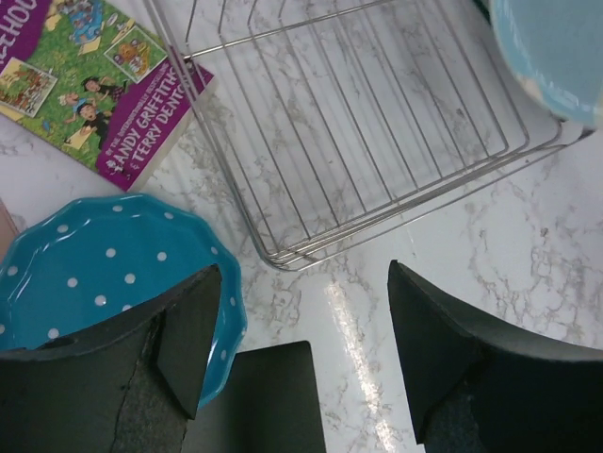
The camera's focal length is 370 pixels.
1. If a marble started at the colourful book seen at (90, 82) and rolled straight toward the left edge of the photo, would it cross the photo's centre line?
no
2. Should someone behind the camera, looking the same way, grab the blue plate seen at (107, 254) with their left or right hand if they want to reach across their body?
right
